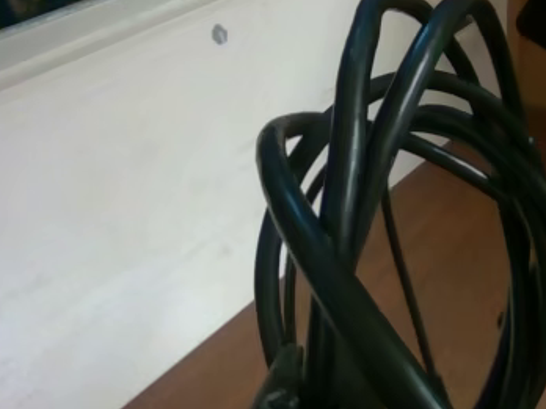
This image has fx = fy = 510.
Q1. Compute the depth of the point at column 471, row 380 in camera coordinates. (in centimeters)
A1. About 50.8cm.

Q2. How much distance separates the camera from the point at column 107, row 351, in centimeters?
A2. About 55.2cm.

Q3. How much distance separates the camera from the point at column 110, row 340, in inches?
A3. 21.7in from the camera.

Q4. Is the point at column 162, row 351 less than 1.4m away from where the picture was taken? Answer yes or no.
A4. Yes

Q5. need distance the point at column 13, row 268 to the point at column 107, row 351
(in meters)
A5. approx 0.143m

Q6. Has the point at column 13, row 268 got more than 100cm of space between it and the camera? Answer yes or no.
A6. No

